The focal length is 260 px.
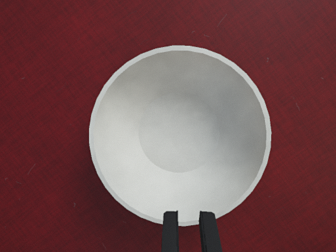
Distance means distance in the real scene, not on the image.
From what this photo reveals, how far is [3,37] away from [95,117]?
4.34 inches

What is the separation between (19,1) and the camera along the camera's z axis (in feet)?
0.661

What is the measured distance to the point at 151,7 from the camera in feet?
0.649

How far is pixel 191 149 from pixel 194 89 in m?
0.047

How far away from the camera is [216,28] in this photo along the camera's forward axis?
0.197m

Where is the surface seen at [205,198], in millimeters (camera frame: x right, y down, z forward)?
(28, 53, 188)

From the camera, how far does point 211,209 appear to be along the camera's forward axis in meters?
0.179

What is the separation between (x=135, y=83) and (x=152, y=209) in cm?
9.1

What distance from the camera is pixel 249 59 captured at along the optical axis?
7.81 inches

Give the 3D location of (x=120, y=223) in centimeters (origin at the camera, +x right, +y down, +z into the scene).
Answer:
(-3.9, 8.2, 21.5)

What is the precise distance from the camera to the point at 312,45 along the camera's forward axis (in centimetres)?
19.6

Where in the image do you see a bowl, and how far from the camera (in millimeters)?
[180,134], 202 millimeters

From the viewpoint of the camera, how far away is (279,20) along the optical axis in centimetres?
19.5

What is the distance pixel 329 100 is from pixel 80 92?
195 mm

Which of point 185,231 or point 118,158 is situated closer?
point 118,158

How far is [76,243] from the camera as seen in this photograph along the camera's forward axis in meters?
0.218

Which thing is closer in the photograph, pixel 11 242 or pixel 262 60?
pixel 262 60
